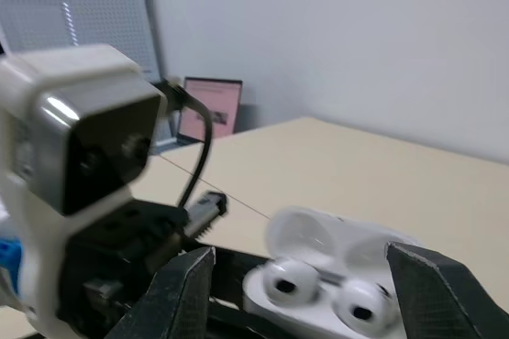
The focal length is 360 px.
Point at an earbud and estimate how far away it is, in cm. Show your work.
Pixel: (290, 279)
Endpoints: (263, 282), (318, 282)
Apparent size = 318 - 263 = 55 px
True size ≈ 1.8 cm
Depth = focal length * true size / apparent size = 360 * 1.8 / 55 = 11.8 cm
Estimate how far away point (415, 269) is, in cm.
8.4
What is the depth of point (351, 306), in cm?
10.7
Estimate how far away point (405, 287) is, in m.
0.090
